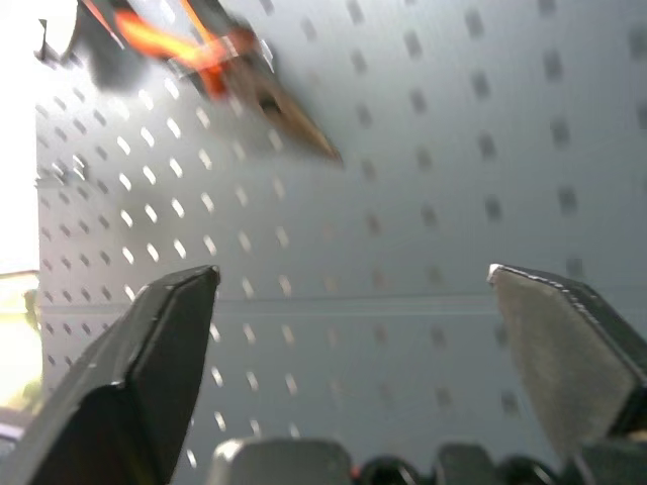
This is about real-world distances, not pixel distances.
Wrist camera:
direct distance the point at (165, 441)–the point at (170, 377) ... 11 mm
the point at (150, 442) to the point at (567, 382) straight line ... 75 mm
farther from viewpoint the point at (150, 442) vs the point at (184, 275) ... the point at (184, 275)
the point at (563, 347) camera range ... 75 mm
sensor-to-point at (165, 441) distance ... 69 mm
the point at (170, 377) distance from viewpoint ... 72 mm
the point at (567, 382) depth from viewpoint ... 74 mm
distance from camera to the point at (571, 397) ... 73 mm
